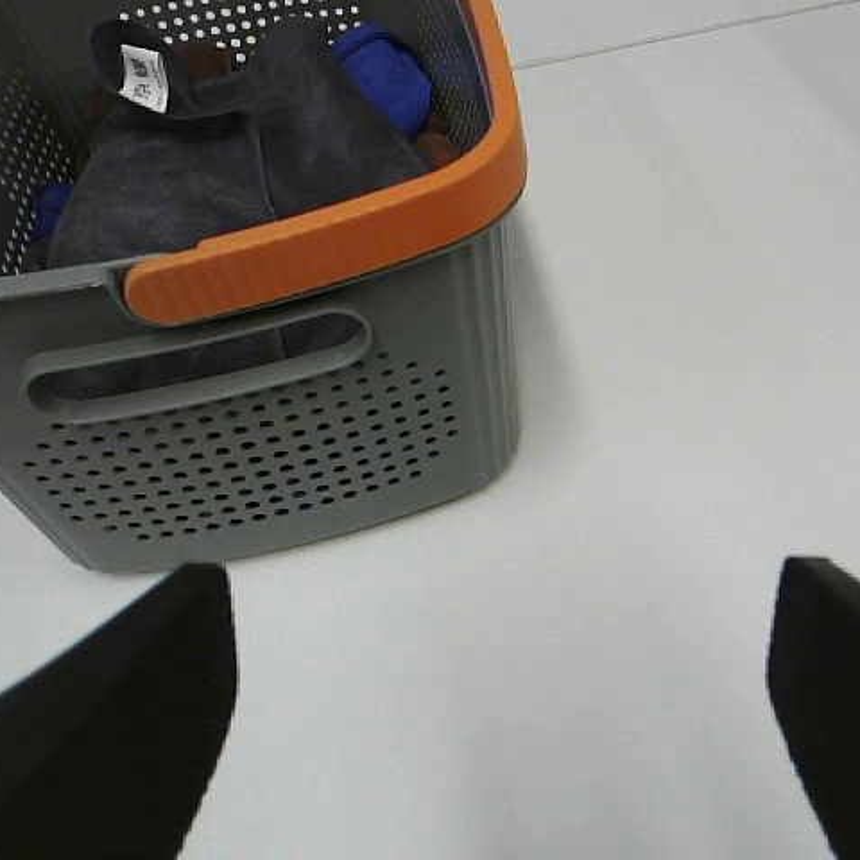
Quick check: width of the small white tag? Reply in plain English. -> Just about 1.0 in.
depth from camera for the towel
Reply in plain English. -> Roughly 19.1 in.
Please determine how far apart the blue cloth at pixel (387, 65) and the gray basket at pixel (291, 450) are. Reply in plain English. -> Somewhere around 11.3 in.
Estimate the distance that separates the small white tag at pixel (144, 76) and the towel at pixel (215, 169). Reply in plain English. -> Best guess: 2.4 in.
